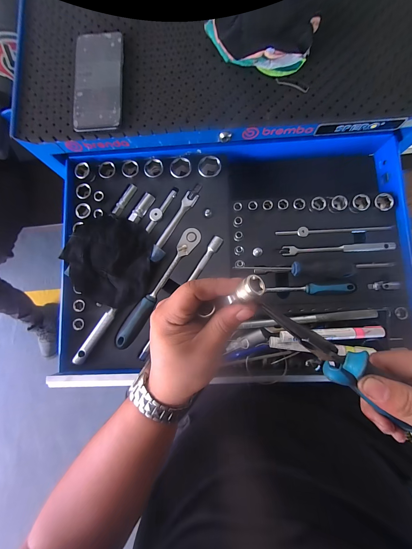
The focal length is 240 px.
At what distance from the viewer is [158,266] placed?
1.342 feet

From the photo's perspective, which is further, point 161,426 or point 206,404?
point 206,404

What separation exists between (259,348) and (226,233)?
0.651ft

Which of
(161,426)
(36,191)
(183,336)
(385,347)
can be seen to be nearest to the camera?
(183,336)

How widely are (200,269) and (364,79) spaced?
0.377m

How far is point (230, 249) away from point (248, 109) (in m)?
0.213

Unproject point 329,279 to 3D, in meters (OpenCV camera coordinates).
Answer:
(0.210, 0.009, 0.399)

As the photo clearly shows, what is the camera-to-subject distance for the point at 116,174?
434 millimetres

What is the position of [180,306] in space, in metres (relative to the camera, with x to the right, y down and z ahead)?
(-0.021, 0.026, 0.195)

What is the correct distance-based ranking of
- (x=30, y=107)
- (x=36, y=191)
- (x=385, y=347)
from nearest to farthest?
(x=385, y=347) → (x=30, y=107) → (x=36, y=191)

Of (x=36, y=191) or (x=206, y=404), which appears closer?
(x=206, y=404)

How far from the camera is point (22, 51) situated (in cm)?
38.4

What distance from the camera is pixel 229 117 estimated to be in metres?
0.352

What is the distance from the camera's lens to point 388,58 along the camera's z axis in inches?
13.68

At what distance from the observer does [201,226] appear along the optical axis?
42.2 cm

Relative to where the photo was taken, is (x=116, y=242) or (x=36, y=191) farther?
(x=36, y=191)

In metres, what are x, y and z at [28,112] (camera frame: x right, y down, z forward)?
(-0.280, -0.255, 0.370)

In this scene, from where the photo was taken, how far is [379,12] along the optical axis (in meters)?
0.349

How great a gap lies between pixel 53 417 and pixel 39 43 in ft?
5.162

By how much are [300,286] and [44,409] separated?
1530mm

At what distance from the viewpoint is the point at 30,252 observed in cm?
128.2

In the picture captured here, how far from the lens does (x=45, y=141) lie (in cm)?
37.2

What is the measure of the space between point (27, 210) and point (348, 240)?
1067 mm
